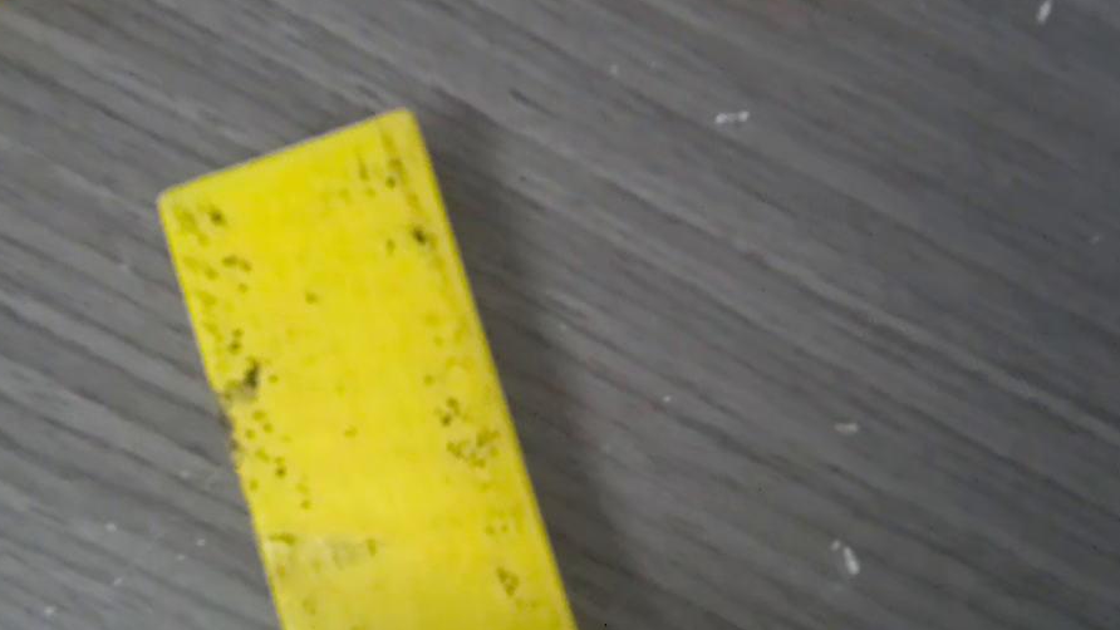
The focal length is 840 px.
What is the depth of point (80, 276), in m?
0.104
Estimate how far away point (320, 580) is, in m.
0.086
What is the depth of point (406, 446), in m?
0.088
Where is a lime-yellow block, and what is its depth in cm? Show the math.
Position in the image: (426, 619)
Opposite edges: (282, 623), (548, 543)
Apparent span = √((548 - 282)² + (623 - 543)²) = 278 px
Actual span ≈ 2.8 cm
Distance = focal length × actual span / apparent span = 840 × 2.8 / 278 = 8.5 cm
